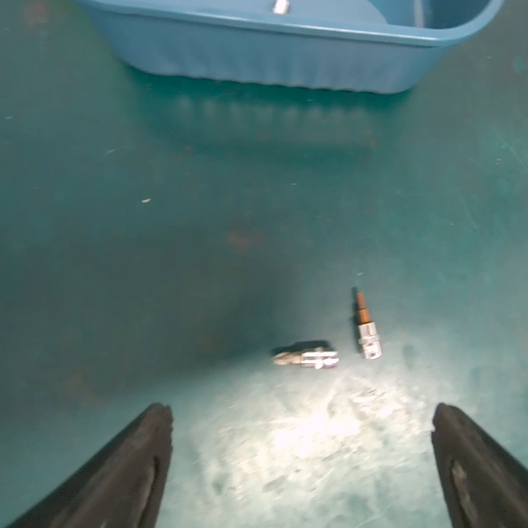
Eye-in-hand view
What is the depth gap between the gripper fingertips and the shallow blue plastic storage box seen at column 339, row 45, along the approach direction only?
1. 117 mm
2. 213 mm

1.

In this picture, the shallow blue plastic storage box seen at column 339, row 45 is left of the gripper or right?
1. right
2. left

1.

